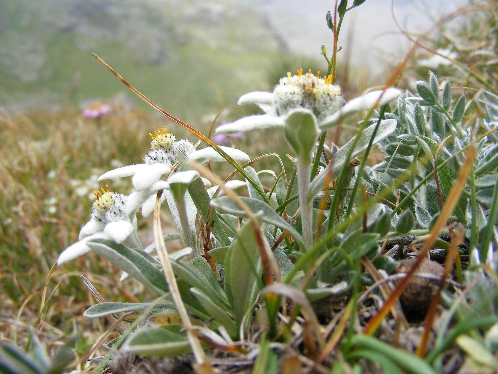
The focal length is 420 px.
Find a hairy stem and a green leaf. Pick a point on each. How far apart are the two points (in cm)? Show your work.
Hairy stem: at (305, 200), depth ≈ 11.2 cm
Green leaf: at (242, 271), depth ≈ 10.4 cm
Difference in the image plane ≈ 2.4 cm
Depth difference = 11.2 - 10.4 = 0.8 cm
Straight-line distance = sqrt(difference in the image plane^2 + depth difference^2) = sqrt(2.4^2 + 0.8^2) = 2.5 cm
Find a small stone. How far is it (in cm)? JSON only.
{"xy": [419, 287], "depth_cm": 9.6}
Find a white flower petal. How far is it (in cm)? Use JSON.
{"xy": [360, 105], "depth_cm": 9.4}
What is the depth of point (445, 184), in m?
0.12
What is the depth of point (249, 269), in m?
0.10
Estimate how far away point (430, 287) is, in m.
0.10
